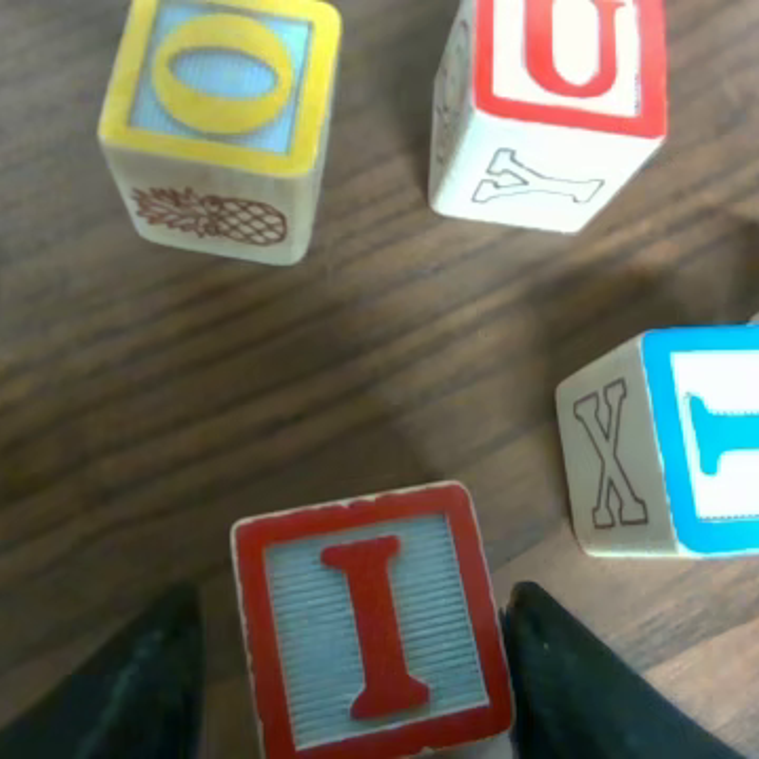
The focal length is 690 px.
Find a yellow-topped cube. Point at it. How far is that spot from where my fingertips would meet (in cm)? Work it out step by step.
Where the fingertips would meet: pixel (339, 622), depth ≈ 9.5 cm
Yellow-topped cube: pixel (218, 108), depth ≈ 9.2 cm
Forward = object depth - fingertip depth = 9.2 - 9.5 = -0.3 cm
Right of the fingertips ≈ -1.6 cm
Down from the fingertips ≈ -7.0 cm
Distance = sqrt(forward^2 + right^2 + down^2) = sqrt((-0.3)^2 + (-1.6)^2 + (-7.0)^2) = 7.2 cm
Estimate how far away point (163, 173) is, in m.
0.095
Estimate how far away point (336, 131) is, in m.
0.127
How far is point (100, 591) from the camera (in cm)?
10.4
